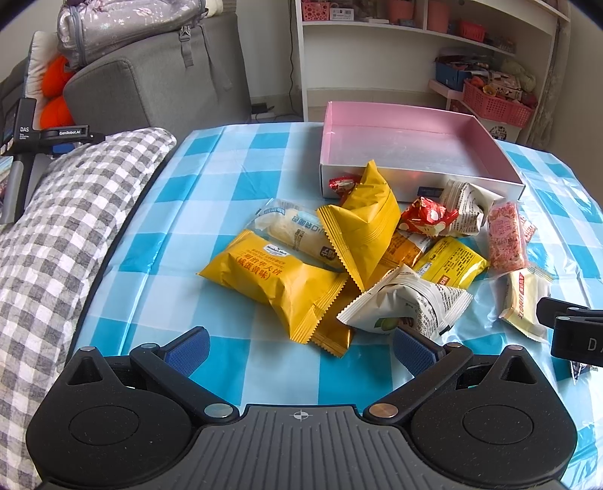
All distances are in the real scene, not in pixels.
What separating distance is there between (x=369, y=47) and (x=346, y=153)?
1041 mm

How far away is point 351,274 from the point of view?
22.2 cm

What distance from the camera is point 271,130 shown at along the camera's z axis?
430mm

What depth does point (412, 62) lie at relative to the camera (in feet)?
3.33

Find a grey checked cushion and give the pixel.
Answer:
[57,233]

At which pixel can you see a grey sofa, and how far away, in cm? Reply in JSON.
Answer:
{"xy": [158, 83], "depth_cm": 40.0}

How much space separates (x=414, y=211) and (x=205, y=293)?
21.1 centimetres

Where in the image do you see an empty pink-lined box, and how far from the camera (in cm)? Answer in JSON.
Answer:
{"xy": [415, 150], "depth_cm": 37.2}

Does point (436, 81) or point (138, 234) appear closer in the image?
point (138, 234)

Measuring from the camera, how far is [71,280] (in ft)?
0.72

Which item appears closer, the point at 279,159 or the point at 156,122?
the point at 279,159

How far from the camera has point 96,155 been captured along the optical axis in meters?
0.31

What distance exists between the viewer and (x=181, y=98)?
498 millimetres

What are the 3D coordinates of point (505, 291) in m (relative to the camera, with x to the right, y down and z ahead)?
(0.200, 0.030, 0.224)

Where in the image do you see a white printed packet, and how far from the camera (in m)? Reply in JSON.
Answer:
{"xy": [407, 305], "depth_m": 0.183}

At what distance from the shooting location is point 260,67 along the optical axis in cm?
101.6

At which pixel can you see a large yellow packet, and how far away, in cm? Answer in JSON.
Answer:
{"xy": [271, 282], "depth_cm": 20.3}

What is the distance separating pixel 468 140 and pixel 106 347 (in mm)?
580

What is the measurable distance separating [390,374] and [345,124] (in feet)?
1.28

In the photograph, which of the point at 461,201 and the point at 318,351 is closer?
the point at 318,351

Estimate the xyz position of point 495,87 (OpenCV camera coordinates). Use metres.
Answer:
(0.730, -0.656, 0.722)

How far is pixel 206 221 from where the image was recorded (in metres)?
0.31
